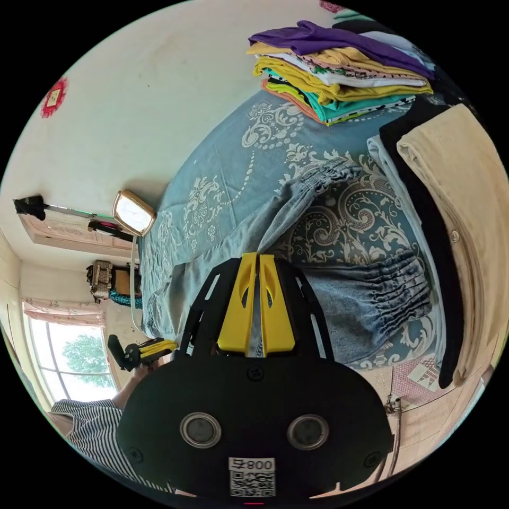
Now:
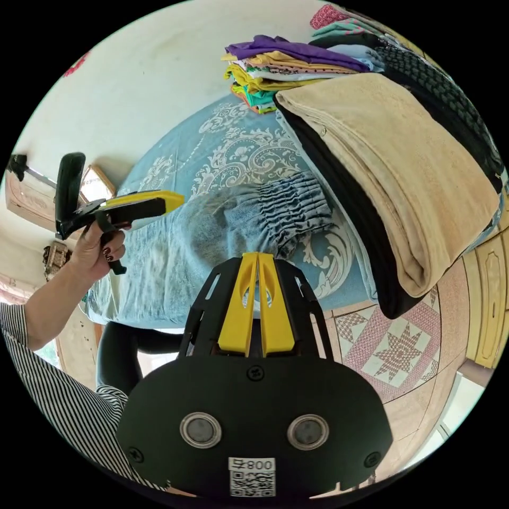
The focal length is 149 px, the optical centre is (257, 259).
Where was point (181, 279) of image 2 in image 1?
hidden
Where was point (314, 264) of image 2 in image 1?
[407, 344]
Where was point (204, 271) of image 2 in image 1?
hidden
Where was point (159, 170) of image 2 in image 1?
[206, 196]
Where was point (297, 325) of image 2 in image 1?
on the gripper
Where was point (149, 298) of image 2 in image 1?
hidden
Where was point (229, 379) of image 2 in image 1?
on the gripper
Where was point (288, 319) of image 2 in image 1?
on the gripper
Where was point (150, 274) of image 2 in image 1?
hidden
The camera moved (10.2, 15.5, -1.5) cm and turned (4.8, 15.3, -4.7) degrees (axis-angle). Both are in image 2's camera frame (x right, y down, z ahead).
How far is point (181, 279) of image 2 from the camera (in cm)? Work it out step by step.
In image 1: hidden, so can't triangulate
Depth ≈ 27.2 cm
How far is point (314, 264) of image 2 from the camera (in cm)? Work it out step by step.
In image 1: (407, 344)
Lens distortion: too large to triangulate
Depth ≈ 19.2 cm
